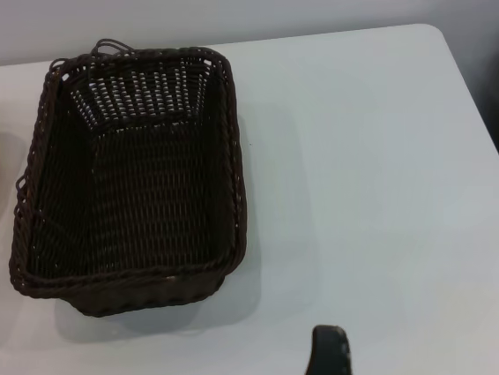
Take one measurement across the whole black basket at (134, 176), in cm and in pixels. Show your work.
True size ~ 20.1 cm
Opposite edges: (25, 171), (244, 190)
Size in the image = sqrt((244 - 25)**2 + (190 - 171)**2) = 220 px
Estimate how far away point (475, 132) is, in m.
0.619
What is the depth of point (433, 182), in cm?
58.2
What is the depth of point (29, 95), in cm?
67.0
